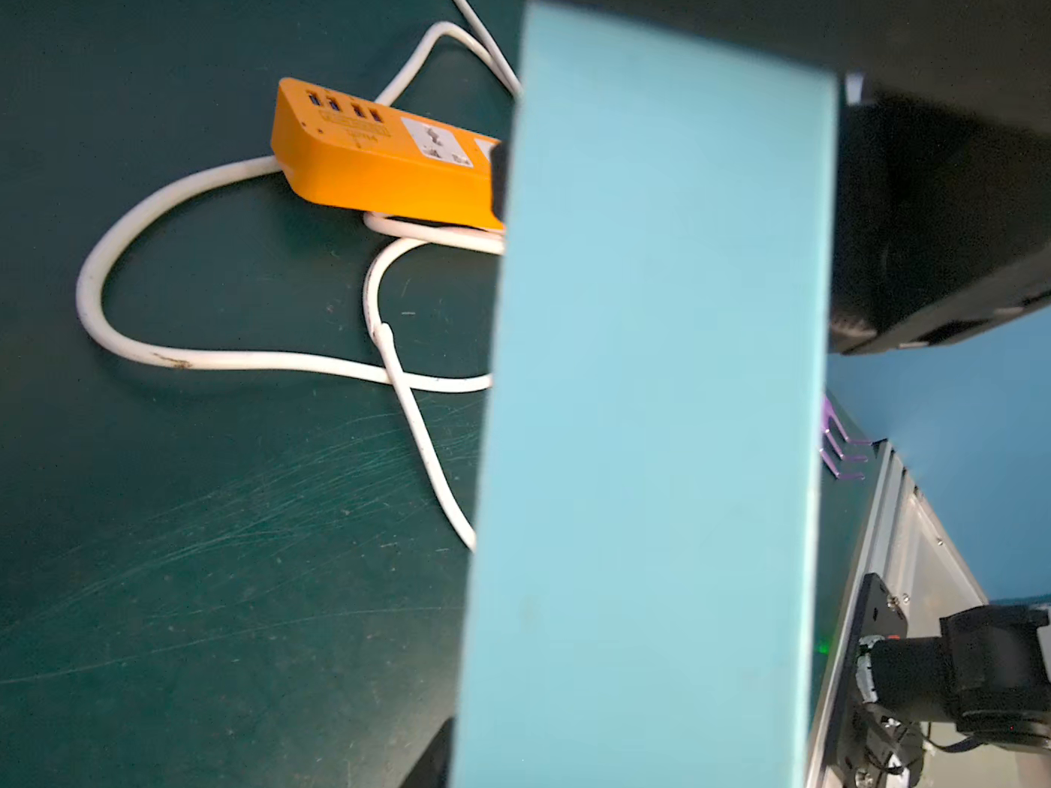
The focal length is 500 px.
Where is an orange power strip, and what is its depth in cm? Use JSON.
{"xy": [359, 154], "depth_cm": 23.7}
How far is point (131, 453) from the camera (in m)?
0.19
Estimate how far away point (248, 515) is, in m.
0.21
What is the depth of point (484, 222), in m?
0.31
